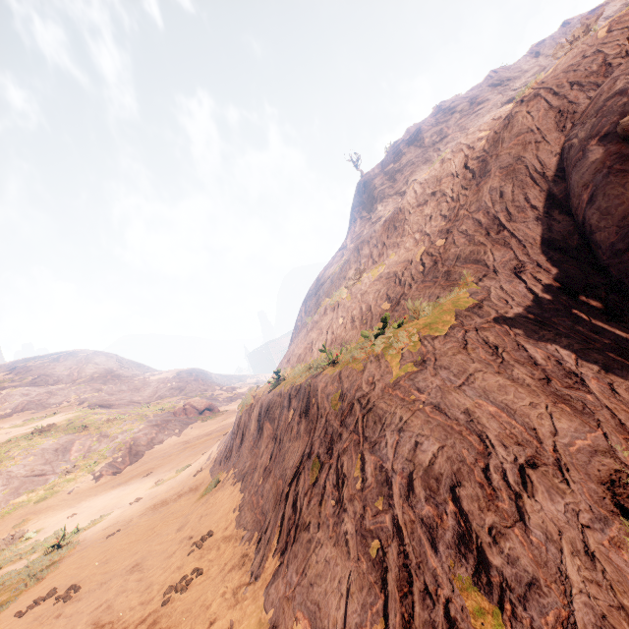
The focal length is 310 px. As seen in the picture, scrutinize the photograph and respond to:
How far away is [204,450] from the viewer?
1930 cm

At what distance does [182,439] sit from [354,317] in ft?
87.6

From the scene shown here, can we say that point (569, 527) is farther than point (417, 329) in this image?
No

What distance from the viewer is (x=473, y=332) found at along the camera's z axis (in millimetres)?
5332

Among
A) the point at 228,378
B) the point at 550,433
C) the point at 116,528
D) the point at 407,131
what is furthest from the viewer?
the point at 228,378

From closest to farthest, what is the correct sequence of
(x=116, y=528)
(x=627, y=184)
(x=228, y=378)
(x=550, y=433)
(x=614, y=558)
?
(x=614, y=558) < (x=550, y=433) < (x=627, y=184) < (x=116, y=528) < (x=228, y=378)

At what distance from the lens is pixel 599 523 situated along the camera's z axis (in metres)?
2.88

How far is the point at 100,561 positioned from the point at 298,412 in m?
7.25

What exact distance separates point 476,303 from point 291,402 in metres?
5.19

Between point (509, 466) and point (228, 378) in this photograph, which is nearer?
point (509, 466)

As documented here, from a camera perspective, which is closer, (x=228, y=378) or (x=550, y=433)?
(x=550, y=433)

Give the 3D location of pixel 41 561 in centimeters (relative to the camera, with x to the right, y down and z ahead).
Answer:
(-927, 840, 1069)

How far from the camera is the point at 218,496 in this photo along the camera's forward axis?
873 centimetres

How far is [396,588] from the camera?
302 cm

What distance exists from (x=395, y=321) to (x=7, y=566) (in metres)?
17.6

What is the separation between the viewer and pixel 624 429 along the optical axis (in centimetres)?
365

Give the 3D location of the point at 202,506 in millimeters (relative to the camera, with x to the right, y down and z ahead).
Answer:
(-3176, 5470, 8953)

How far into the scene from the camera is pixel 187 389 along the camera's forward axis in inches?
2218

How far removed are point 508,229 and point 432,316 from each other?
3809mm

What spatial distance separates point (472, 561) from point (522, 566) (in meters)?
0.40

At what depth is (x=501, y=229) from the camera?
7.94 meters

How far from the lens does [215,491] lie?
30.5 feet

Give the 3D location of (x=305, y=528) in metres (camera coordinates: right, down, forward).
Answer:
(-0.13, 2.91, 4.28)
